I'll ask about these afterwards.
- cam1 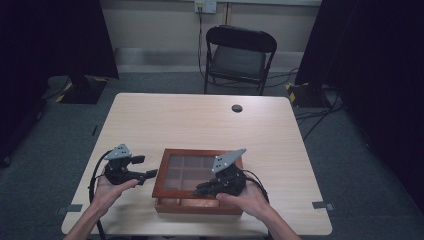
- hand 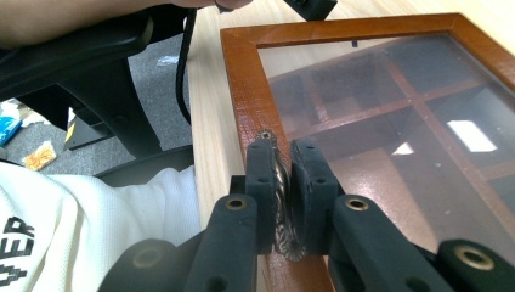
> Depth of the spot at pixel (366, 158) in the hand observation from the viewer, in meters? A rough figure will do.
0.16 m
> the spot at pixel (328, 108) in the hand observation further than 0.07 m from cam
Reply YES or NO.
YES
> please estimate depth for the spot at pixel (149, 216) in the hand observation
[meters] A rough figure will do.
0.33 m
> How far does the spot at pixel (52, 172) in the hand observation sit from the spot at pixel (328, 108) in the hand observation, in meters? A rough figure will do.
1.53 m
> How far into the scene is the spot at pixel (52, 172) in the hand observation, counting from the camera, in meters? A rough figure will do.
1.28 m
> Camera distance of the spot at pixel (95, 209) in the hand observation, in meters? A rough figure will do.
0.29 m
